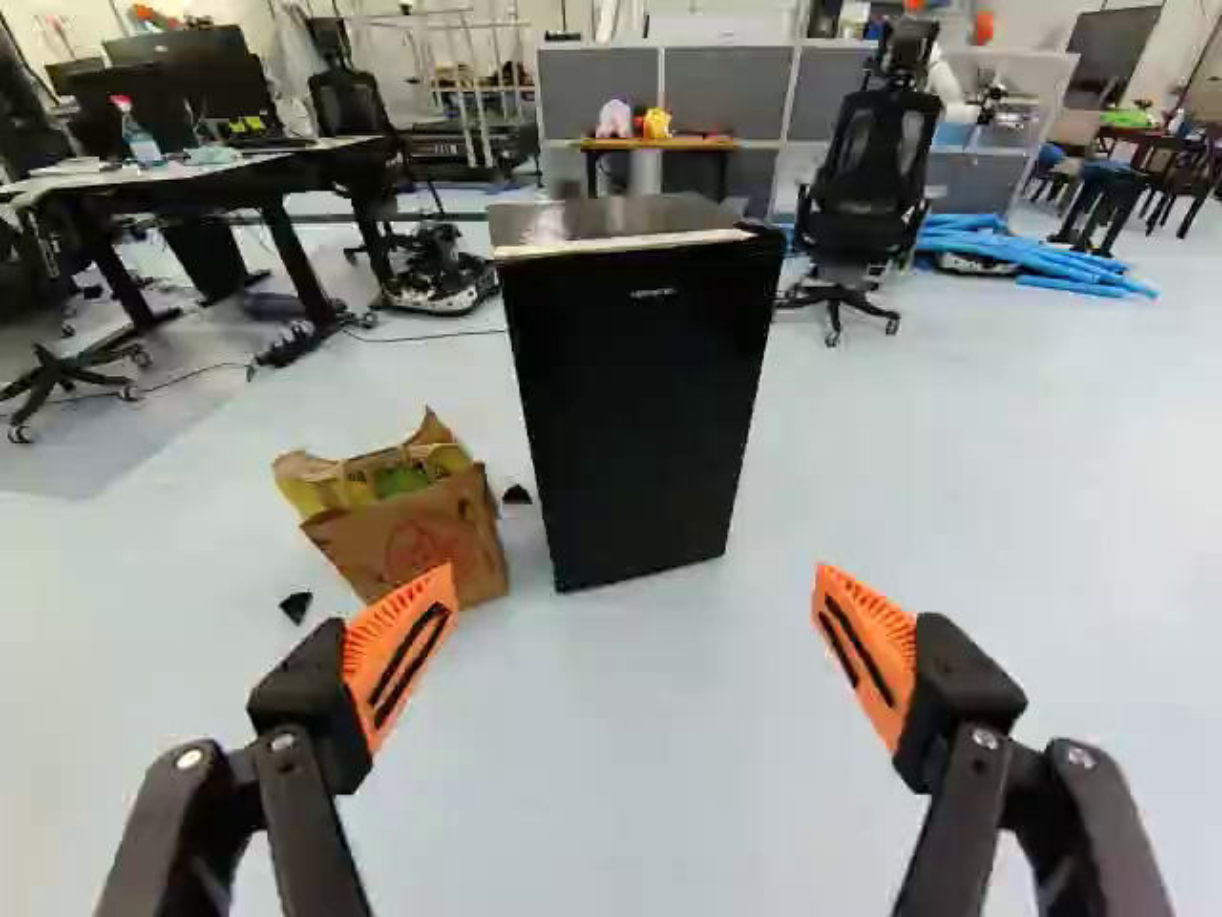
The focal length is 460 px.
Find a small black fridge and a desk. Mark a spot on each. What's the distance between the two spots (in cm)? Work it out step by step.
Small black fridge: pixel (638, 392), depth ≈ 82.6 cm
Desk: pixel (191, 172), depth ≈ 142.9 cm
Offset in the image plane ≈ 166.4 cm
Depth offset = 142.9 − 82.6 = 60.3 cm
Total distance = √(offset in the image plane² + depth offset²) = √(166.4² + 60.3²) = 177.0 cm
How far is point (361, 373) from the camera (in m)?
2.021
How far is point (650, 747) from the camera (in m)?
0.880
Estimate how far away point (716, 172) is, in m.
3.063
